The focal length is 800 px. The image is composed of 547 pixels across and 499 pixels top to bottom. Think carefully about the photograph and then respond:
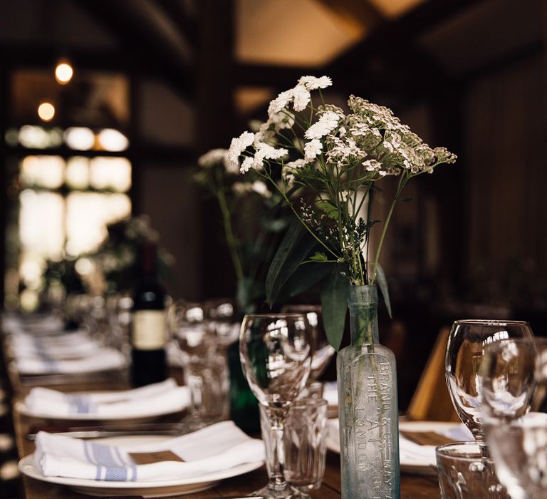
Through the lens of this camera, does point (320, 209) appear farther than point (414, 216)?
No

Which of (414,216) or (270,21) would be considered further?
(414,216)

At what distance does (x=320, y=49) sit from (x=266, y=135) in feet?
23.6

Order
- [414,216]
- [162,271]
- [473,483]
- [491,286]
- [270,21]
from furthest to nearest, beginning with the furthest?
1. [414,216]
2. [270,21]
3. [491,286]
4. [162,271]
5. [473,483]

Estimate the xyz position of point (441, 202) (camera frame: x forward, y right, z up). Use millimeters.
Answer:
(9156, 1930, 545)

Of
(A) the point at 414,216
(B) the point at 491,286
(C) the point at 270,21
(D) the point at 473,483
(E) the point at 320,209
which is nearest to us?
(D) the point at 473,483

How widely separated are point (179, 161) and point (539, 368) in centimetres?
1063

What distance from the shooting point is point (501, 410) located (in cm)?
67

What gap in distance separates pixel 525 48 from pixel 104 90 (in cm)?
575

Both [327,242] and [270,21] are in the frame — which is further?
[270,21]

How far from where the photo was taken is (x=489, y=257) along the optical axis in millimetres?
8680

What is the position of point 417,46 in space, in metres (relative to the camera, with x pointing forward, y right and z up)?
(8.77, 1.58, 2.23)

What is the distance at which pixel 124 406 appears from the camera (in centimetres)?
149

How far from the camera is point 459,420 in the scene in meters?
1.62

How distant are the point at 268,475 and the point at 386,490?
18 centimetres

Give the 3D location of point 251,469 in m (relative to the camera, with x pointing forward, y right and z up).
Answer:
(1.02, -0.03, -0.28)

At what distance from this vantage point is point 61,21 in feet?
34.4

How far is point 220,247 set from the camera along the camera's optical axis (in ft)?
20.2

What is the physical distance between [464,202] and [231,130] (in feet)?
13.4

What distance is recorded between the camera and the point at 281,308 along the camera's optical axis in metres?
1.35

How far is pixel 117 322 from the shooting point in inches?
95.9

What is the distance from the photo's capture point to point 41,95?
1048 centimetres

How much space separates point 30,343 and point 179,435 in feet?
6.17
